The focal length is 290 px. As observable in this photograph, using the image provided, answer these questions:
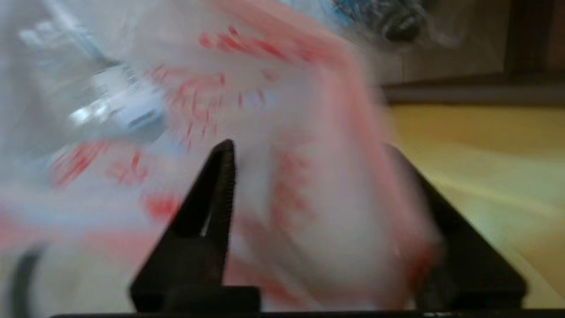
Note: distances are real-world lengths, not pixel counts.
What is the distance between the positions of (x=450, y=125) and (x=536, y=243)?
10.5 centimetres

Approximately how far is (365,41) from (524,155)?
0.245m

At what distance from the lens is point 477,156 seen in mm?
199

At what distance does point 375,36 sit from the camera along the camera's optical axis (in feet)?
1.146

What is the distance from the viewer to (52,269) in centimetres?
30.3

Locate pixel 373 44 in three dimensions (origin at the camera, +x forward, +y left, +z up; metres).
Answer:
(0.363, -0.118, 0.148)

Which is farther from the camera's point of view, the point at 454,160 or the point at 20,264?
the point at 20,264

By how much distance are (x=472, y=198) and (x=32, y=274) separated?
43.3 cm

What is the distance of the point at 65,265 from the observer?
30.6 centimetres

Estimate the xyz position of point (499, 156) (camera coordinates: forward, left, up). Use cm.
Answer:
(18.6, -14.6, 0.2)

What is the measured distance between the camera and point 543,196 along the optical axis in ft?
0.589

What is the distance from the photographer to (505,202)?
203mm

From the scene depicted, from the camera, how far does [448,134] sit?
22.3 cm

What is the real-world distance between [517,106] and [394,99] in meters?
0.130

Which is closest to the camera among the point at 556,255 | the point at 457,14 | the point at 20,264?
the point at 556,255

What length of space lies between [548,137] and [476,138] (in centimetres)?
4.0

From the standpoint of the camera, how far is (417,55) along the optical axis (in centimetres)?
37.8

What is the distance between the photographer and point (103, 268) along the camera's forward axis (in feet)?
1.055

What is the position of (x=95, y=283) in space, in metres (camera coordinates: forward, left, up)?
(0.322, 0.215, -0.143)

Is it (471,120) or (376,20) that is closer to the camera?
(471,120)

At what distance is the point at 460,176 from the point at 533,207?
0.048 m

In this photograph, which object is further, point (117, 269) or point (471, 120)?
point (117, 269)

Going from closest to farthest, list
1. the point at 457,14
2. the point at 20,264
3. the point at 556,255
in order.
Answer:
the point at 556,255 → the point at 20,264 → the point at 457,14
